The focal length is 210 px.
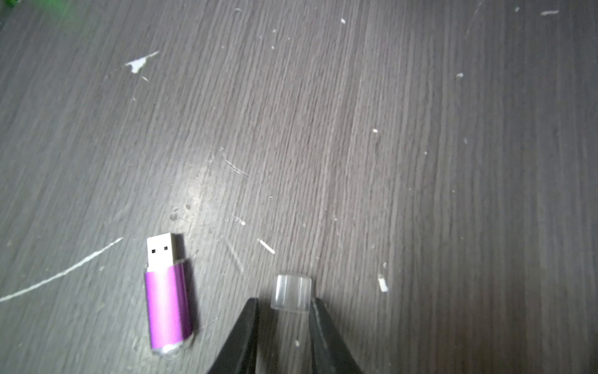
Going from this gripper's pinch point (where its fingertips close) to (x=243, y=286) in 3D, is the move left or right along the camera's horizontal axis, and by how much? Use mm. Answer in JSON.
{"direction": "left", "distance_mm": 22}

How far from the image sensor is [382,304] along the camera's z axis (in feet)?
0.319

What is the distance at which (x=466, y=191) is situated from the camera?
0.347ft

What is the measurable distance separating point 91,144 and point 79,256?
58 millimetres

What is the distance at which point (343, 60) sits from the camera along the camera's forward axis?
12.3cm

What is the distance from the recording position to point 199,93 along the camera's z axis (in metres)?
0.123

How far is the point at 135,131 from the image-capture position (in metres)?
0.121

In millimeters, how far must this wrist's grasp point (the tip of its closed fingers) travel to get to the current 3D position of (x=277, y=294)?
8

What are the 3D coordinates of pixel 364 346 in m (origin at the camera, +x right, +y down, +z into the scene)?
(0.034, 0.066, 0.094)

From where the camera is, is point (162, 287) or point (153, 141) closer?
point (162, 287)

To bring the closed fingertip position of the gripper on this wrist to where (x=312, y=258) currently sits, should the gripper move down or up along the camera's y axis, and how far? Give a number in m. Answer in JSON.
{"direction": "up", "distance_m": 0.019}

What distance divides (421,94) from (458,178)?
47 millimetres

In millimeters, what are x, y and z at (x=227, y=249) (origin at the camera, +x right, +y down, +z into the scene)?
(-31, 29, 105)

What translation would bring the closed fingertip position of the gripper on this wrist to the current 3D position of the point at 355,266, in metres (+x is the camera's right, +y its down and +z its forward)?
(0.032, -0.016, 0.006)

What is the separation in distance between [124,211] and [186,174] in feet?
0.121

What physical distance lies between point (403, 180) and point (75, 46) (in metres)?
0.214

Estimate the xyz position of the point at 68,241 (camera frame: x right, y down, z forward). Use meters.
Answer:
(-0.116, 0.026, 0.110)

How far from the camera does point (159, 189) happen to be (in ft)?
0.371

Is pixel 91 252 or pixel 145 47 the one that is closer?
pixel 91 252

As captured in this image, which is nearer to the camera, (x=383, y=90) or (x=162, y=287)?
(x=162, y=287)

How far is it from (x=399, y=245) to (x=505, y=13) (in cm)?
14.7

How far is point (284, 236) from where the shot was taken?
0.105 metres

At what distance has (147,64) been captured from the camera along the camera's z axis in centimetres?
12.9

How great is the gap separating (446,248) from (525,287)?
3.7cm

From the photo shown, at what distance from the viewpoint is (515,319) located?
9.4 cm
